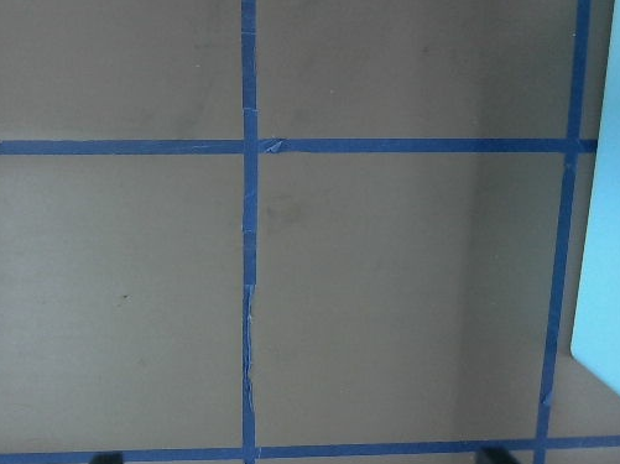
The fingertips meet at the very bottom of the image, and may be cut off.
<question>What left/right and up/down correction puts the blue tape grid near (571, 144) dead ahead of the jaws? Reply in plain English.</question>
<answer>Before approaching the blue tape grid near (571, 144), the arm must first move 22.0 centimeters to the right and 10.9 centimeters up.</answer>
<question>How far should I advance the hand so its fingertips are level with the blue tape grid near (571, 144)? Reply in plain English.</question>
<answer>The fingertips would draw level with the blue tape grid near (571, 144) after a forward move of 27.7 centimeters.</answer>
